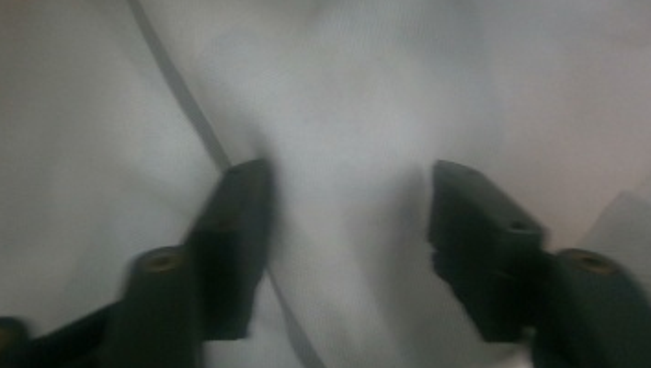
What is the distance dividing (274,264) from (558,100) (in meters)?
0.115

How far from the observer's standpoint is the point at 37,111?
0.119m

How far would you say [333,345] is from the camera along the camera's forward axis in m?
0.127

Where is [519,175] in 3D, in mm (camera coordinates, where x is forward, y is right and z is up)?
(143, 69, 3)

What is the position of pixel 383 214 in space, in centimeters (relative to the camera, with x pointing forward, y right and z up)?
(12.4, 1.8, -0.9)

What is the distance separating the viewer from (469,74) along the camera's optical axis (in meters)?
0.133

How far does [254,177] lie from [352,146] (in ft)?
0.121

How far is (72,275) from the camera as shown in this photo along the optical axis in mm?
112

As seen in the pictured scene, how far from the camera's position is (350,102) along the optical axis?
117 mm

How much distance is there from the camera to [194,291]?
0.207ft

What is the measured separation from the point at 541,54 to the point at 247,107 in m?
0.105

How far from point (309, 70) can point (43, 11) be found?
0.083m

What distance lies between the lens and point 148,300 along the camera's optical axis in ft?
0.197

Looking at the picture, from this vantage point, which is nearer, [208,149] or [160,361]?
[160,361]

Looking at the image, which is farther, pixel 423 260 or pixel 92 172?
pixel 423 260

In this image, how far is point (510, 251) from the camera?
0.238ft

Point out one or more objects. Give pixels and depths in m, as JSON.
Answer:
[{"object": "tote bag", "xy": [366, 70], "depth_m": 0.118}]

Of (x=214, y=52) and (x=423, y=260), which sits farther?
(x=423, y=260)
